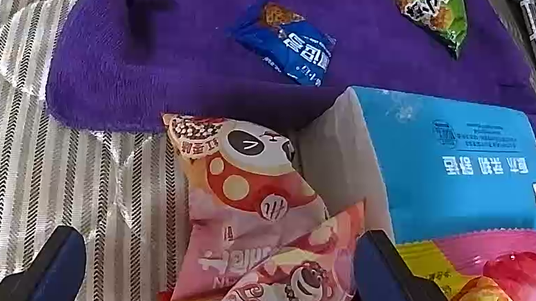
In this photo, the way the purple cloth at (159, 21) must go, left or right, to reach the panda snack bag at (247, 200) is right.
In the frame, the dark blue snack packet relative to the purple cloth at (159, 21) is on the right.
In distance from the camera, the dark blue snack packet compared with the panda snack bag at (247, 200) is farther.
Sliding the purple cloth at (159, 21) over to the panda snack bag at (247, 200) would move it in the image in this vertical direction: down.
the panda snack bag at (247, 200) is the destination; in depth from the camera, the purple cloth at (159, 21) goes closer
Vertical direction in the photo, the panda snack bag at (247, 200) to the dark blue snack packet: up.
